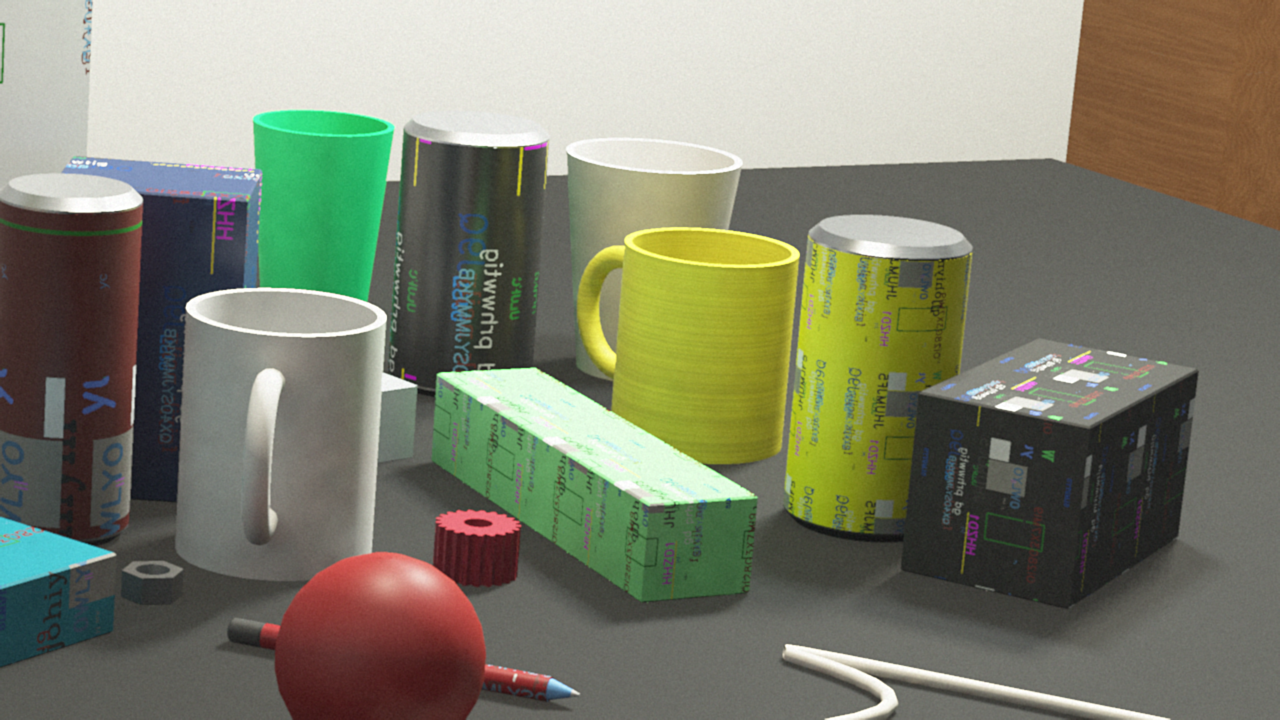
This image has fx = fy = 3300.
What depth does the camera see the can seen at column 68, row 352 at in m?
1.21 m.
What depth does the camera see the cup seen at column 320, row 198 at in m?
1.53 m.
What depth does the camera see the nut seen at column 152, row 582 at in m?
1.18 m.
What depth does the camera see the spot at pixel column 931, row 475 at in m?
1.28 m.
